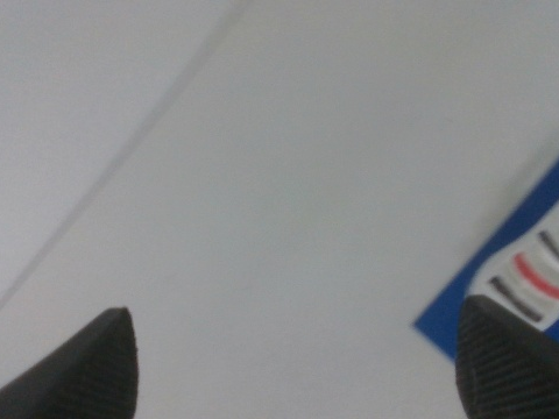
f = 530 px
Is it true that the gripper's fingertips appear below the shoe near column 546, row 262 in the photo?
yes

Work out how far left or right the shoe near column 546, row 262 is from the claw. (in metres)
right 0.173

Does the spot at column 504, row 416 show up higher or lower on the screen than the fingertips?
lower

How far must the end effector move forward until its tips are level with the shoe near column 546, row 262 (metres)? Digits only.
0.216

